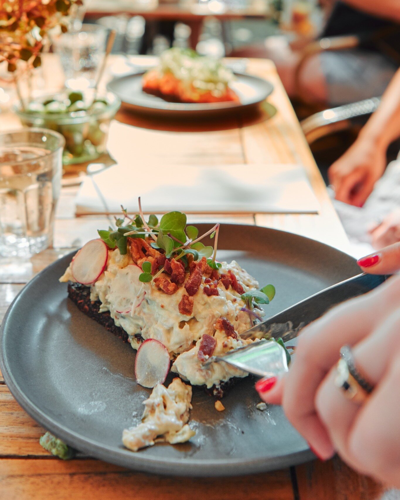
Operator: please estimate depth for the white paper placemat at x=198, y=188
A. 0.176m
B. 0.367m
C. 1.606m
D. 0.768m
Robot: D
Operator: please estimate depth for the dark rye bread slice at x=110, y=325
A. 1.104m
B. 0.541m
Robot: B
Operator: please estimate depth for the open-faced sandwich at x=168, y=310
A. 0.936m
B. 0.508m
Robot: B
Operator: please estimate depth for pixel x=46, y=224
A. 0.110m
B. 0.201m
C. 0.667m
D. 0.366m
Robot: C
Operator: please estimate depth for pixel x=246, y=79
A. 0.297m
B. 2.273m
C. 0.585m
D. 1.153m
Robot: D
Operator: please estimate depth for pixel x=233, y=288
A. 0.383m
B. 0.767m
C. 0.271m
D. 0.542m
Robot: D
